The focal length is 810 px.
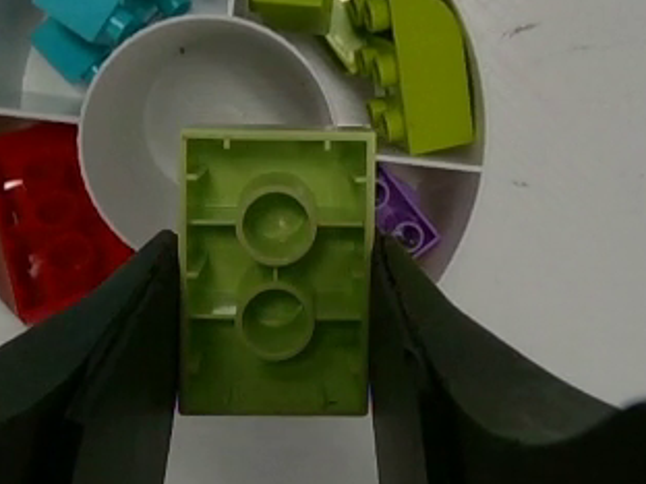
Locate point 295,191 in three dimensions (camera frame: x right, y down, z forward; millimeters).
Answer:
(-5, -8, 132)

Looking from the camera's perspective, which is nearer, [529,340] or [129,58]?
[129,58]

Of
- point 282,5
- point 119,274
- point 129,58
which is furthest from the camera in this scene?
point 282,5

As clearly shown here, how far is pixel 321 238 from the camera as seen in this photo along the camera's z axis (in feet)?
0.457

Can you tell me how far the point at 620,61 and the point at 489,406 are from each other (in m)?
0.271

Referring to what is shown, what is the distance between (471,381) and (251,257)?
0.205 feet

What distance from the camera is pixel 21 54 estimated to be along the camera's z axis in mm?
232

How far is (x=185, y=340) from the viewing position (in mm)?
136

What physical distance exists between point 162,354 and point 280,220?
0.104 feet

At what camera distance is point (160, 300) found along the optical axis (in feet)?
0.388

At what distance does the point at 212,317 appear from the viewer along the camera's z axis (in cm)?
13.6

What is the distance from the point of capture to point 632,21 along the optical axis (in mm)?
310

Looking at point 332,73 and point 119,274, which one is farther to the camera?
point 332,73

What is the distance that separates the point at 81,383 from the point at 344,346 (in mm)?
64

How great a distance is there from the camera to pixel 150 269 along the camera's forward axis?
12.3 cm

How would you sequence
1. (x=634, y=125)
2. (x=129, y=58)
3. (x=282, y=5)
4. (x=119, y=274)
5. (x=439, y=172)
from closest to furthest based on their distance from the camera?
(x=119, y=274) → (x=129, y=58) → (x=282, y=5) → (x=439, y=172) → (x=634, y=125)

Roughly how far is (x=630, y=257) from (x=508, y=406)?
276mm

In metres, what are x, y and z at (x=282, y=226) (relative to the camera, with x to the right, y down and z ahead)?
(-0.007, -0.003, 0.137)

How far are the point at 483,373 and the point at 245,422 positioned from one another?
257 mm

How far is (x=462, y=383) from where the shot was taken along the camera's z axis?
8.3 centimetres

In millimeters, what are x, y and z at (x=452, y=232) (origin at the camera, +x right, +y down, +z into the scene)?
(37, -3, 231)

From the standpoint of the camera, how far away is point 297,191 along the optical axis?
0.132m

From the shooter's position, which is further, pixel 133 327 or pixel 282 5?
pixel 282 5
